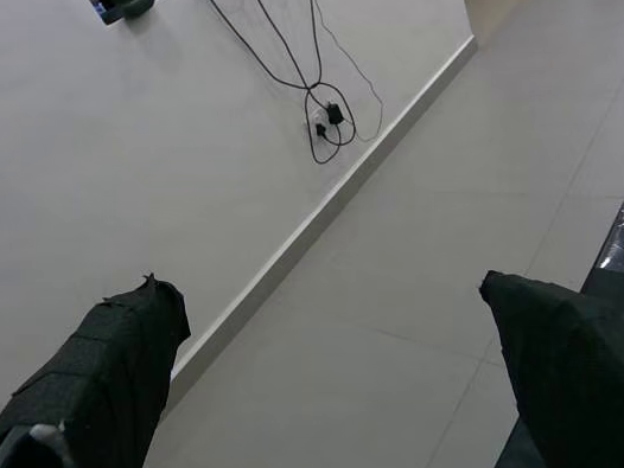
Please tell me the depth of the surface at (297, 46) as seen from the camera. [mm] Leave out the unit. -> 1415
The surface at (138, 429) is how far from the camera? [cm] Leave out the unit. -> 7.7
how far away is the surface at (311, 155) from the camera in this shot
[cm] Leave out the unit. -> 148.8
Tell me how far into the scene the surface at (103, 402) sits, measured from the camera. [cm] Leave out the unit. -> 6.6
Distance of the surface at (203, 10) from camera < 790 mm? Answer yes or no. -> no
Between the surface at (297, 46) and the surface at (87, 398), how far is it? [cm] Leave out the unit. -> 146.5
